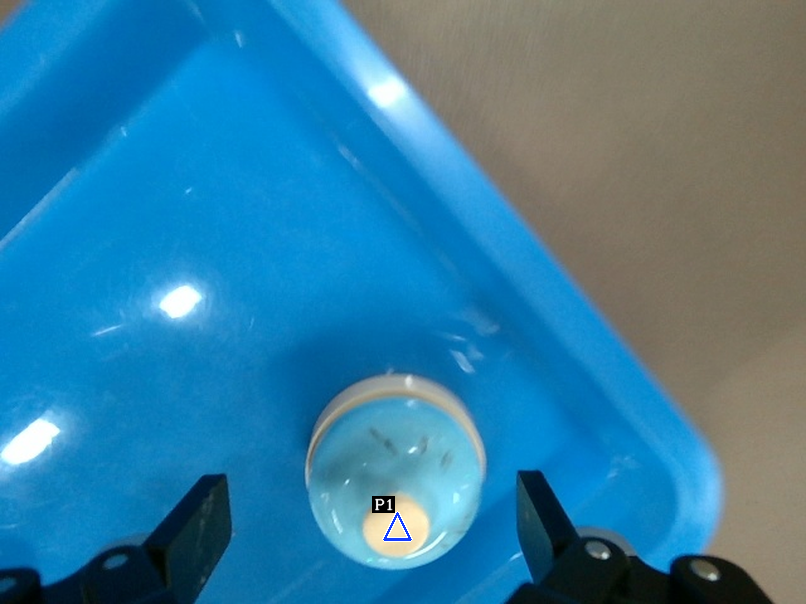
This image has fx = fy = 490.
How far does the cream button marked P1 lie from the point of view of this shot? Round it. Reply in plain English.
Estimated at 15 centimeters.
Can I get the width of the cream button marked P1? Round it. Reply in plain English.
roughly 2 centimeters
